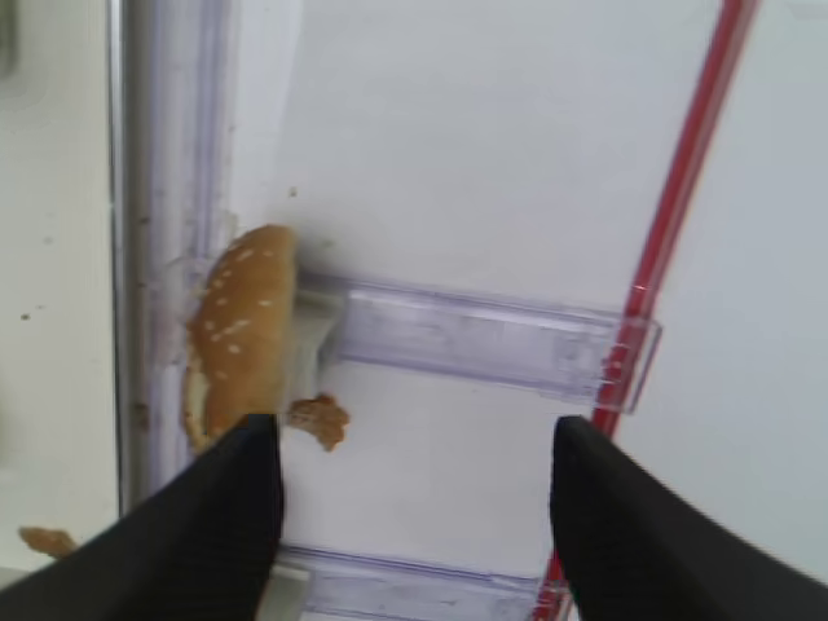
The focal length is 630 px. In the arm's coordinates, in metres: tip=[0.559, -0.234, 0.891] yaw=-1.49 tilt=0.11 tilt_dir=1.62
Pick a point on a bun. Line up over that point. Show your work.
Bun: pixel (239, 346)
Where the gripper would land: (449, 261)
Offset right in the picture ≈ -0.051 m
Offset up in the picture ≈ 0.000 m
Picture right, in the arm's axes = (cos(yaw), sin(yaw)) = (cos(-1.49), sin(-1.49)) = (0.081, -0.997)
Picture up, in the arm's axes = (-sin(yaw), cos(yaw)) = (0.997, 0.081)
Move = offset right · picture right + offset up · picture up = -0.051 · (0.081, -0.997) + 0.000 · (0.997, 0.081) = (-0.004, 0.051) m
Goal = tip + move = (0.559, -0.234) + (-0.004, 0.051) = (0.555, -0.183) m
Length of the move = √((-0.004)² + 0.051²) = 0.051 m
Lined up before moving (within 0.02 m)? 0.051 ≥ 0.02, so no
